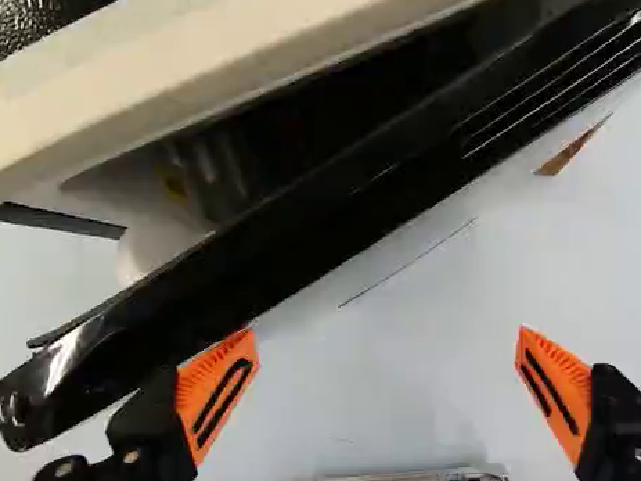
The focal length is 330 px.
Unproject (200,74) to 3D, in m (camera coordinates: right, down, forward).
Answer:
(-0.051, -0.072, 0.162)

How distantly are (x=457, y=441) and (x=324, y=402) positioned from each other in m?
0.38

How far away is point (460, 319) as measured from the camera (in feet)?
2.82

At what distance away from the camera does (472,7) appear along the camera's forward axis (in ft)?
0.53

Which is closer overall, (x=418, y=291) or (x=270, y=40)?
(x=270, y=40)

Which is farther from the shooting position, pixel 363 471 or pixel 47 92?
pixel 363 471

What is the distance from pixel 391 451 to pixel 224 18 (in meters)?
0.99

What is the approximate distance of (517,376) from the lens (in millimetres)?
808

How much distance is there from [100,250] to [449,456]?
3.859 feet

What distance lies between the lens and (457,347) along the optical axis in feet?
2.80

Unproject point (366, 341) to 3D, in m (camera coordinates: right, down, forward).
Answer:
(0.128, 0.284, 0.906)

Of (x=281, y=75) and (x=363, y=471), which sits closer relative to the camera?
(x=281, y=75)

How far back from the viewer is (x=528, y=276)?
0.84 m

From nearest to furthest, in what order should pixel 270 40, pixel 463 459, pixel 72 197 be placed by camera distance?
pixel 270 40 → pixel 72 197 → pixel 463 459

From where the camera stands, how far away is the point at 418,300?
2.922 ft

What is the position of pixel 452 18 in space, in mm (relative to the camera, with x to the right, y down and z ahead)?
(67, -113, 167)

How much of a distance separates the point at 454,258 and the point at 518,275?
18.6 cm

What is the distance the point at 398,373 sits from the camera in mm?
875

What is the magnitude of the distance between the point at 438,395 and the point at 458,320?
21.4cm

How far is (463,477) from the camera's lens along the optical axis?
74.7cm

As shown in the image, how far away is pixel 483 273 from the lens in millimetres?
865

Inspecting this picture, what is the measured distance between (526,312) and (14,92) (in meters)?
0.99

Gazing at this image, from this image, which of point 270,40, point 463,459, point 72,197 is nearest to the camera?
point 270,40
